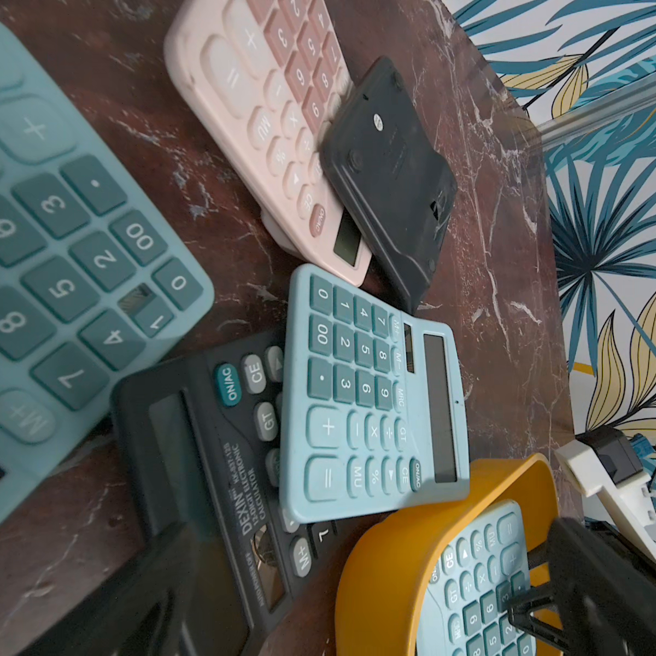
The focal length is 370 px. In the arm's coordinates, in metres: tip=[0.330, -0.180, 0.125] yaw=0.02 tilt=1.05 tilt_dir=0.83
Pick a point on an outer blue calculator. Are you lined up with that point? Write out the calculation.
Outer blue calculator: pixel (27, 283)
Spot straight below the gripper: (214, 492)
Error right in the picture ≈ -0.064 m
Error up in the picture ≈ 0.066 m
Picture right, in the arm's axes = (cos(yaw), sin(yaw)) = (cos(0.02), sin(0.02)) = (1.000, 0.020)
Picture up, in the arm's axes = (-sin(yaw), cos(yaw)) = (-0.020, 1.000)
Move = error right × picture right + error up × picture up = -0.064 × (1.000, 0.020) + 0.066 × (-0.020, 1.000) = (-0.065, 0.065) m
Target = tip + move = (0.330, -0.180) + (-0.065, 0.065) = (0.265, -0.115) m
Length of the move = √((-0.065)² + 0.065²) = 0.092 m
Lined up (within 0.02 m)? 0.092 ≥ 0.02, so no
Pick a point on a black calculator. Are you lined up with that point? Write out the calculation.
Black calculator: pixel (198, 408)
Spot straight below the gripper: (214, 492)
Error right in the picture ≈ -0.008 m
Error up in the picture ≈ 0.030 m
Picture right, in the arm's axes = (cos(yaw), sin(yaw)) = (cos(0.02), sin(0.02)) = (1.000, 0.020)
Picture up, in the arm's axes = (-sin(yaw), cos(yaw)) = (-0.020, 1.000)
Move = error right × picture right + error up × picture up = -0.008 × (1.000, 0.020) + 0.030 × (-0.020, 1.000) = (-0.009, 0.030) m
Target = tip + move = (0.330, -0.180) + (-0.009, 0.030) = (0.321, -0.150) m
Length of the move = √((-0.009)² + 0.030²) = 0.031 m
Lined up (within 0.02 m)? 0.031 ≥ 0.02, so no
